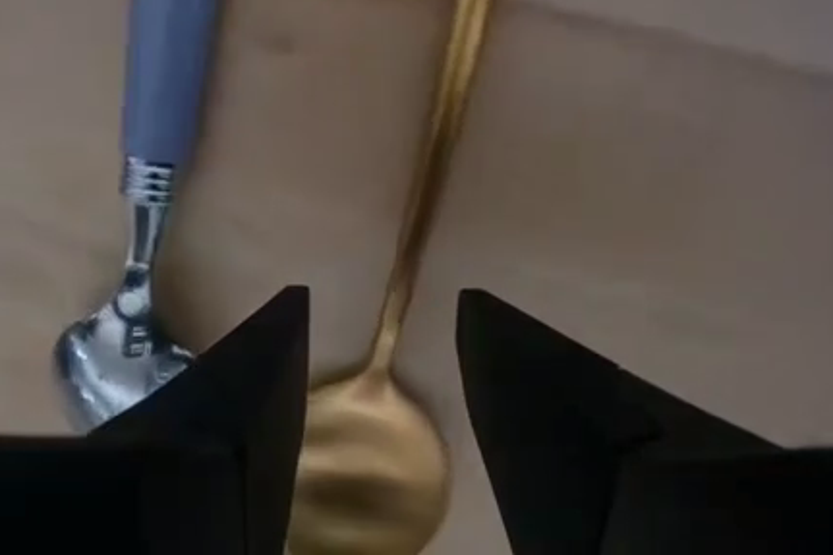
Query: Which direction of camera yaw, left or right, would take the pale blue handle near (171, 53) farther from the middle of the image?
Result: Right
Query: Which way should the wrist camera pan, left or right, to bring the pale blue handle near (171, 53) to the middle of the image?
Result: Left
